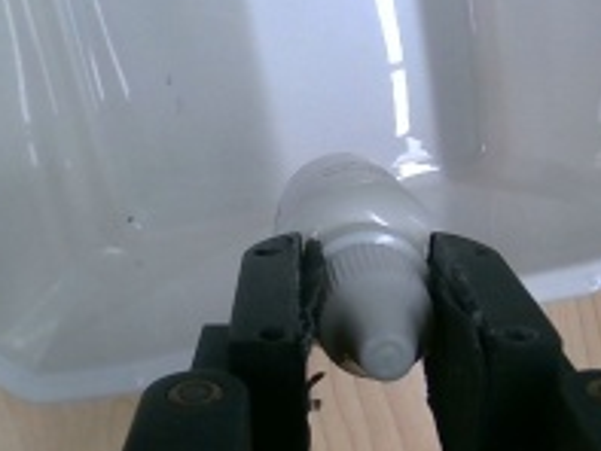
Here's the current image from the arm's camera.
<question>Give an estimate of the distance between the surface at column 364, row 65 and the small white bottle at column 361, row 233.</question>
<answer>~16.0 centimetres</answer>
<question>I'm trying to tell which is farther from the camera, the surface at column 370, row 4 or the surface at column 50, row 287.</question>
<answer>The surface at column 370, row 4, by depth.</answer>
<question>Depth reading at the surface at column 111, row 291?</question>
<answer>Somewhere near 20.9 centimetres.</answer>
<question>Could you tell me how far apart the surface at column 370, row 4 and the surface at column 111, row 291 really are?</question>
<answer>14.3 centimetres</answer>
